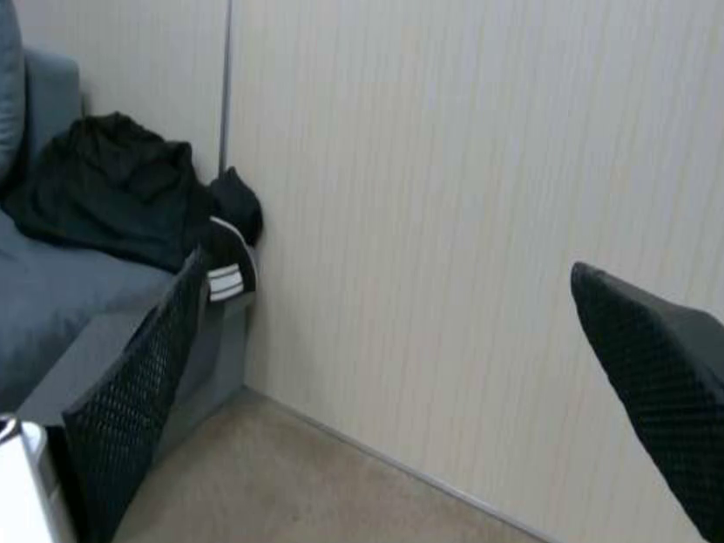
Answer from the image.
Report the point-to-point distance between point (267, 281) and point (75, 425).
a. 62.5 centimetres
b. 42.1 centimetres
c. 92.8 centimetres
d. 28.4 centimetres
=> c
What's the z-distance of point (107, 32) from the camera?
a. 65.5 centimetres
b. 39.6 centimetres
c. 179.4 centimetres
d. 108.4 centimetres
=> d
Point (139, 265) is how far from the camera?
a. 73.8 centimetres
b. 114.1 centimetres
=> a
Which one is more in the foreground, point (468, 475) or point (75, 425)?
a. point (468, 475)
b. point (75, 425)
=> b
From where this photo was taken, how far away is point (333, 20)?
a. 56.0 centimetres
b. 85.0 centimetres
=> b
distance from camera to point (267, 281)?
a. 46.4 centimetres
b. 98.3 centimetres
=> b
